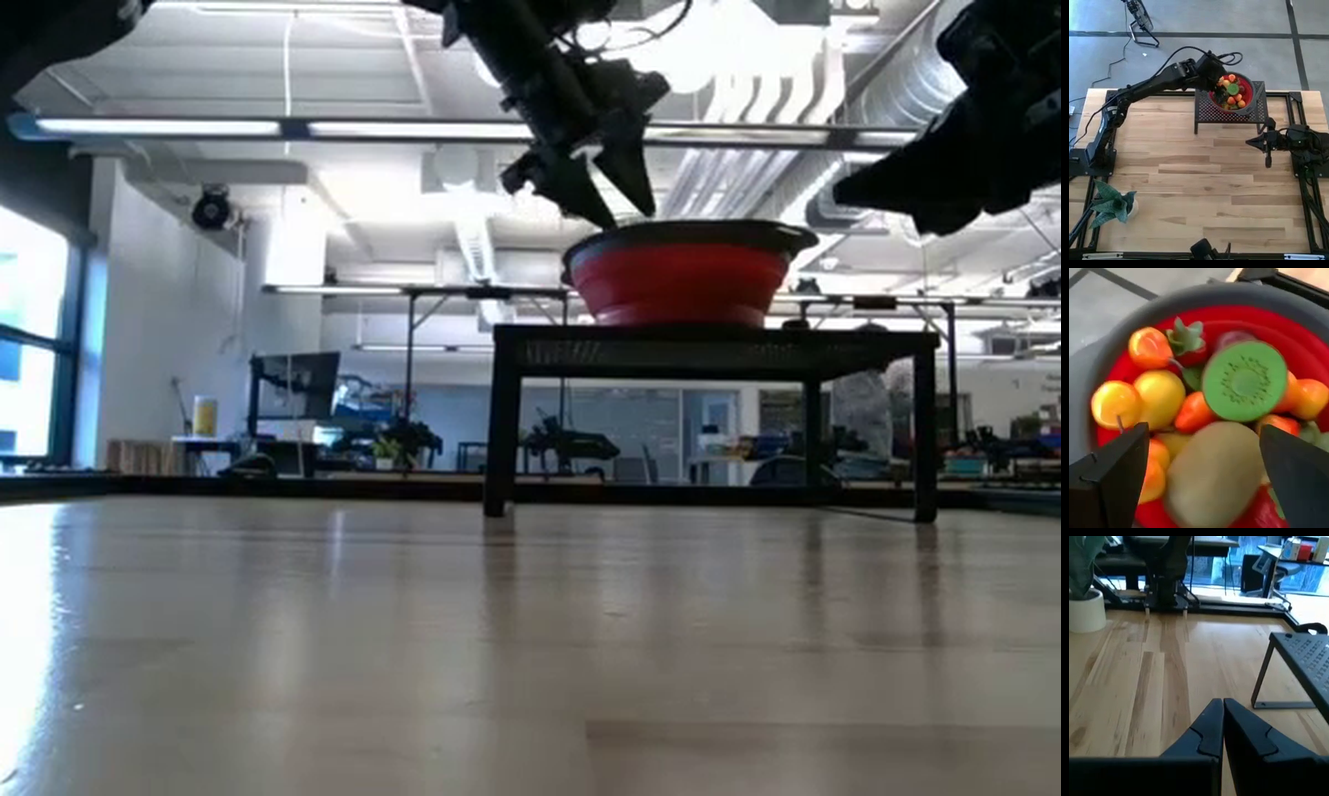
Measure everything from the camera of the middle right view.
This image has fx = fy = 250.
The half kiwi at <1244, 382>: how wide? I need it in centimetres. A rough figure will do. Answer in a sentence. The real width of the half kiwi at <1244, 382> is roughly 5 centimetres.
Please report the distance between the lens and the half kiwi at <1244, 382>. I need it in centimetres. A rough figure will do. Answer in a sentence. The z-distance from the camera to the half kiwi at <1244, 382> is 14 centimetres.
Where along the depth axis is the whole kiwi at <1213, 466>, counting from the camera? I need it in centimetres. A rough figure will do. Answer in a sentence. The distance between the lens and the whole kiwi at <1213, 466> is 13 centimetres.
Let me check the distance from the whole kiwi at <1213, 466> to the half kiwi at <1244, 382>. I need it in centimetres. A rough figure will do. Answer in a sentence. Measured in 3D, the distance from the whole kiwi at <1213, 466> to the half kiwi at <1244, 382> is 5 centimetres.
